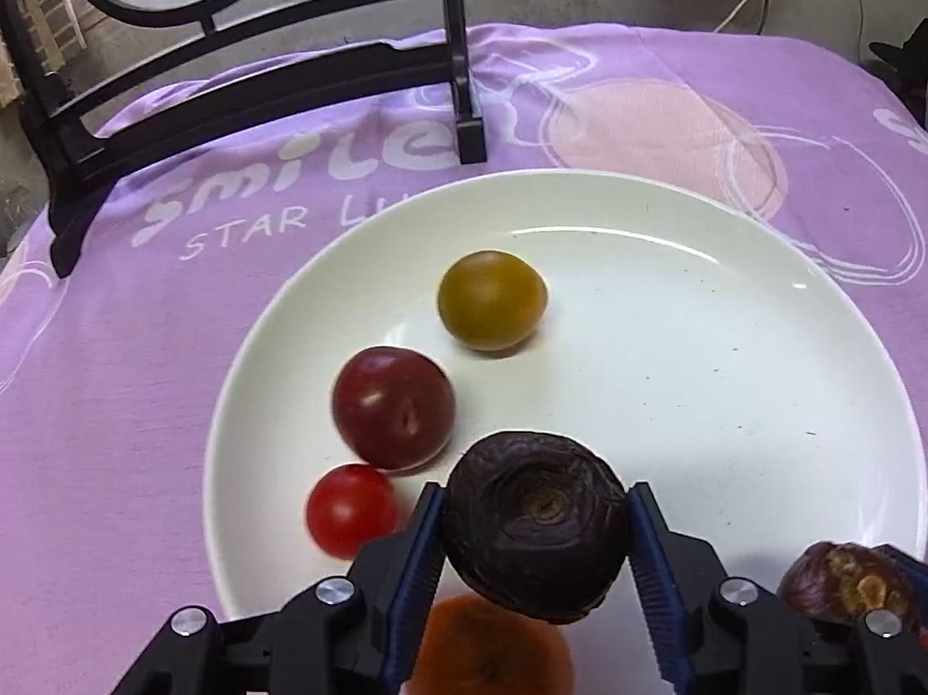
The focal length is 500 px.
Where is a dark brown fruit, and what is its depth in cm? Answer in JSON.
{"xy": [534, 515], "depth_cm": 10.5}
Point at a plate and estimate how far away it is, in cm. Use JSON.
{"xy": [693, 347], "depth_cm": 20.2}
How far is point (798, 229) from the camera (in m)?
0.246
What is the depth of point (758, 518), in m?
0.161
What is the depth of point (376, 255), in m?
0.204
